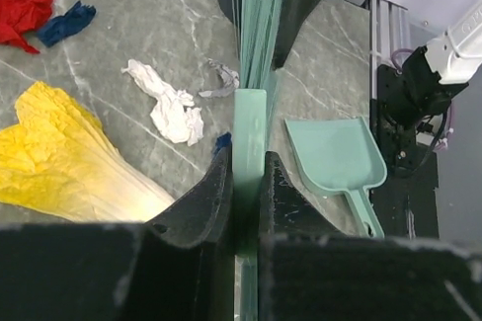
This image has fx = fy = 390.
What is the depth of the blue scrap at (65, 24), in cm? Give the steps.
Physical size: about 8.3 cm
Opposite edges: (41, 41), (92, 7)
Apparent size = sqrt((92 - 41)^2 + (41 - 7)^2) = 61 px
Depth = focal length * physical size / apparent size = 390 * 8.3 / 61 = 53.1 cm
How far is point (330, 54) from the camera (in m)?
0.69
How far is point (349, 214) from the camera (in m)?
0.55
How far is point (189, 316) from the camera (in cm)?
5.5
